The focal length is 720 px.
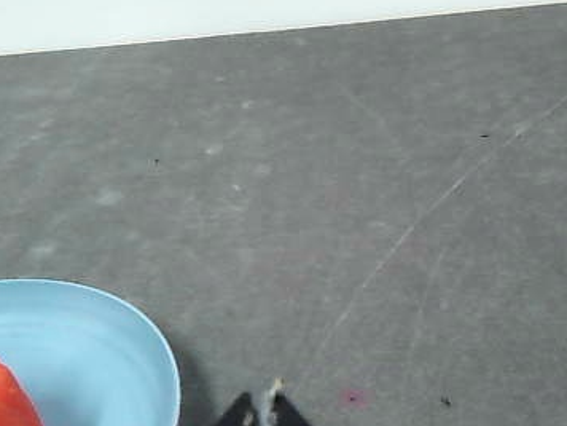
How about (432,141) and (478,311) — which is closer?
(478,311)

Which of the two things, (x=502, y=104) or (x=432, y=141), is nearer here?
(x=432, y=141)

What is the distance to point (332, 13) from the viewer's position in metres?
0.741

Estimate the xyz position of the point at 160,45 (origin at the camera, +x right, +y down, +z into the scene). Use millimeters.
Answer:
(-125, -168, 740)

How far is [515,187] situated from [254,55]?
0.333m

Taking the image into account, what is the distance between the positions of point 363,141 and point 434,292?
0.177 meters

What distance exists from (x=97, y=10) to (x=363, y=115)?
0.354 metres

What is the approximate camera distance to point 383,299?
1.128 feet

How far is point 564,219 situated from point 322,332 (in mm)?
153

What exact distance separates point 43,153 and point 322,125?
207 millimetres

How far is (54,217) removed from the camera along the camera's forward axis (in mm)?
447

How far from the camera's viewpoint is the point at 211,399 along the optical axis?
0.297 m

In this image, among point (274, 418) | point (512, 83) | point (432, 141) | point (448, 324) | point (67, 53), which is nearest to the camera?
point (274, 418)

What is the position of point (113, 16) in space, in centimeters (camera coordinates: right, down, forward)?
(-17.4, -20.0, 75.1)

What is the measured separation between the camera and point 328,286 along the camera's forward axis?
1.172ft

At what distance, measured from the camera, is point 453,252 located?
0.371 metres

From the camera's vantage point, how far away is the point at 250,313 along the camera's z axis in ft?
1.129

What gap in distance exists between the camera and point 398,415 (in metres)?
0.279

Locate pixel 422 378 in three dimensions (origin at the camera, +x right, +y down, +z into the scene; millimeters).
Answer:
(58, 69, 295)

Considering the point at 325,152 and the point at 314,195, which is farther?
the point at 325,152

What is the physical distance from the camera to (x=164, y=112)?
57.9cm

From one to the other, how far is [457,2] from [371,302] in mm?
478

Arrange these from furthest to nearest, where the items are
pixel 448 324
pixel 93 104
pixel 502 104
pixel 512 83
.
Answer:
pixel 93 104 > pixel 512 83 > pixel 502 104 > pixel 448 324
